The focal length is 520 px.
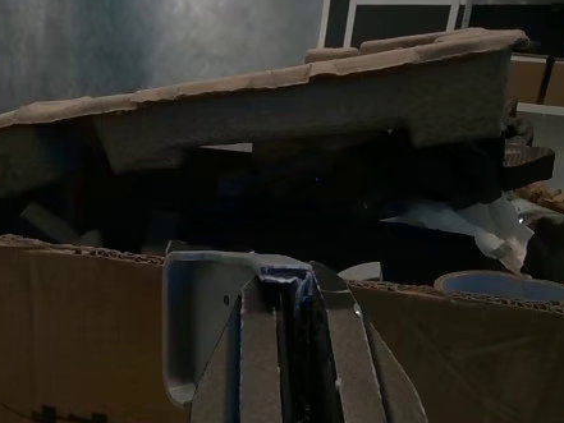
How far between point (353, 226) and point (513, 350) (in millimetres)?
143

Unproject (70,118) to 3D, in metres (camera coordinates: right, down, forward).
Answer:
(-0.124, -0.055, 0.296)

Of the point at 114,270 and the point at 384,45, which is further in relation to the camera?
the point at 384,45

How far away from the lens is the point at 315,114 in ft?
0.956

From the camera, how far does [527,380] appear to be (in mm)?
211

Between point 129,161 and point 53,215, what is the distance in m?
0.056

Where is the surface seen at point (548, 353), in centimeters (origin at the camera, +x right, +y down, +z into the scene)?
(10.3, 5.5, 20.8)

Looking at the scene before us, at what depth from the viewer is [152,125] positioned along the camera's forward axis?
0.981ft

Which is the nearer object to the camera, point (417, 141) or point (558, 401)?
point (558, 401)

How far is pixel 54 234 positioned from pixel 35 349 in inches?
3.87

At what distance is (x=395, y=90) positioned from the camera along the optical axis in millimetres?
282

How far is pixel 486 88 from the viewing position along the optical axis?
0.272 metres

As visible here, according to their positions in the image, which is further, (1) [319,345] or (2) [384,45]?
(2) [384,45]

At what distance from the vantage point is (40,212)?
0.959ft

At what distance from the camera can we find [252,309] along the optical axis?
0.281ft

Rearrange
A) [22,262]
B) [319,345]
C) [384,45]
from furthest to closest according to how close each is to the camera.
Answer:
[384,45]
[22,262]
[319,345]

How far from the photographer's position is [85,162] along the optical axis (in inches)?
12.63

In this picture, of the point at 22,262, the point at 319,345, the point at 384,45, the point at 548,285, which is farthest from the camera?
the point at 384,45

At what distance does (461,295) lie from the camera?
0.202 m

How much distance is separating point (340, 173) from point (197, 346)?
0.245m

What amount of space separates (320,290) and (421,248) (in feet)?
0.799

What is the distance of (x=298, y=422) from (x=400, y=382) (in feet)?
0.058

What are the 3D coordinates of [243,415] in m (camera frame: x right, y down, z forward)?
(-0.005, 0.027, 0.067)
